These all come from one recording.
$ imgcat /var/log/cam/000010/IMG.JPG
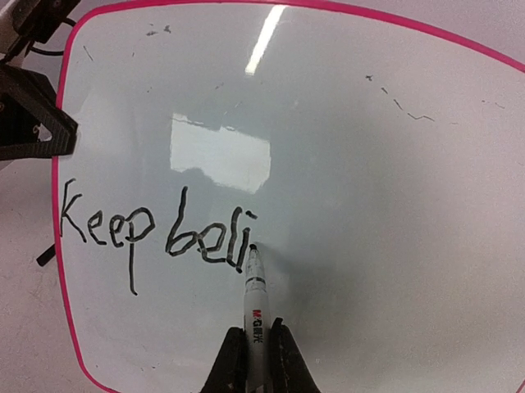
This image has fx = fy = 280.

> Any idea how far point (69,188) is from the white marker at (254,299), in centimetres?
Around 13.6 cm.
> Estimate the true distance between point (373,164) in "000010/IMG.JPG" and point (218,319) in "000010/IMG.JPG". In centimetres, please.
Around 12.4 cm.
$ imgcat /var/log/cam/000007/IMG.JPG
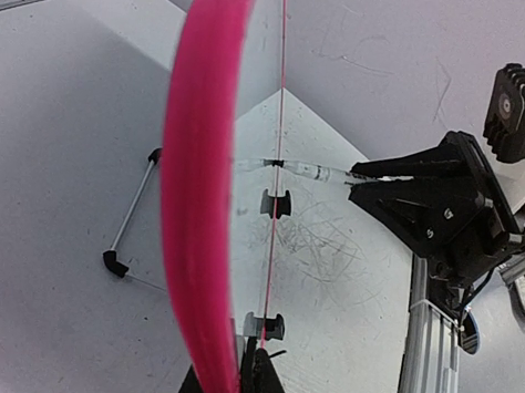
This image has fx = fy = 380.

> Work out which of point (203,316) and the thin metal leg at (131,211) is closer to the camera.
Point (203,316).
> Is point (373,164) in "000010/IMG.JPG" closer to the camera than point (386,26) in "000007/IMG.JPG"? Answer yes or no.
Yes.
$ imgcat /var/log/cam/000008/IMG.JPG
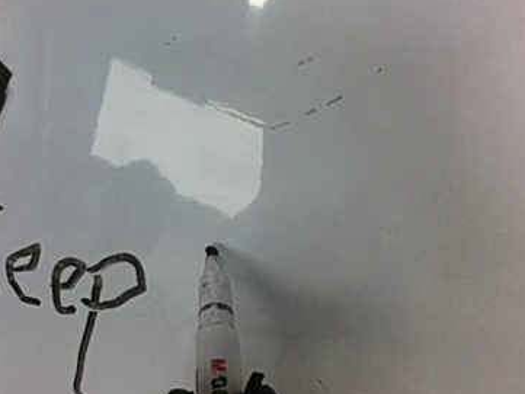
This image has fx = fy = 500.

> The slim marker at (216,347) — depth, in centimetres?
Around 10.8 cm.
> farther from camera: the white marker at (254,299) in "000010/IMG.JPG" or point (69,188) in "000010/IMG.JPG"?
Point (69,188) in "000010/IMG.JPG".
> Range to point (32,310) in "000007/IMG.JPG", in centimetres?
Around 23.3 cm.
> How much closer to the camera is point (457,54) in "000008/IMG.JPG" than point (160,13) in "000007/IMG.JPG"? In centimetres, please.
46.7 cm.
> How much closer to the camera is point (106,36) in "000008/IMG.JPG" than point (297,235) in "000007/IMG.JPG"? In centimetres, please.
31.7 cm.
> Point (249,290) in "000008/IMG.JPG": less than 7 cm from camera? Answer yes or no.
No.
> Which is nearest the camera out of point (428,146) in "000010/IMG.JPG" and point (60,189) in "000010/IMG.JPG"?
Point (428,146) in "000010/IMG.JPG".
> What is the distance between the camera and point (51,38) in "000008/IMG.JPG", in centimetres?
Around 14.2 cm.
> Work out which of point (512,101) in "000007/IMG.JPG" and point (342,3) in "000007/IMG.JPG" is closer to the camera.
Point (512,101) in "000007/IMG.JPG".
